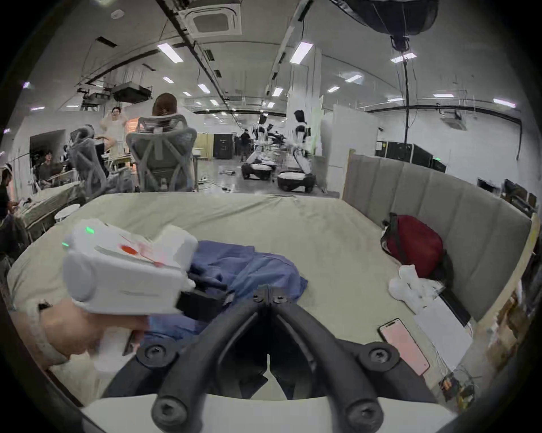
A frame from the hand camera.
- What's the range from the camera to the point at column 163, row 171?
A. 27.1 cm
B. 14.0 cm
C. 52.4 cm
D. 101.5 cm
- D.
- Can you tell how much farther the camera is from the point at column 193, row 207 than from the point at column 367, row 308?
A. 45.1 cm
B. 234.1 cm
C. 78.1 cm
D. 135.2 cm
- A.
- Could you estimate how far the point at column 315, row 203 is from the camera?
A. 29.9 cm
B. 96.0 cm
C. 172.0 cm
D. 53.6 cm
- B.
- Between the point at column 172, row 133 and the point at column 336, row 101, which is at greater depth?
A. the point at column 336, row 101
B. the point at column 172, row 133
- A.
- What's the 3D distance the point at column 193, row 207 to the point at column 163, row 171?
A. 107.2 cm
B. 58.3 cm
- B.
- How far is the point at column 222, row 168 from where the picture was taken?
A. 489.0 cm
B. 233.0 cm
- A.
